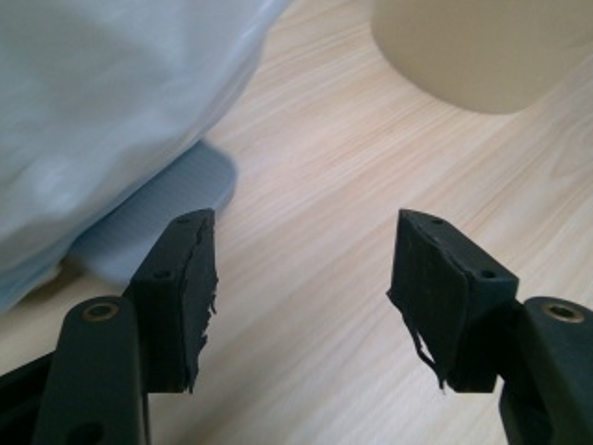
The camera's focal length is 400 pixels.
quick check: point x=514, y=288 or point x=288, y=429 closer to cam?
point x=514, y=288
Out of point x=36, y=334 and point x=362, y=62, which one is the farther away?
point x=362, y=62
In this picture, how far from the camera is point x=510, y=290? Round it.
approximately 7 cm
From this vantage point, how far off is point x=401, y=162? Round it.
approximately 23 cm
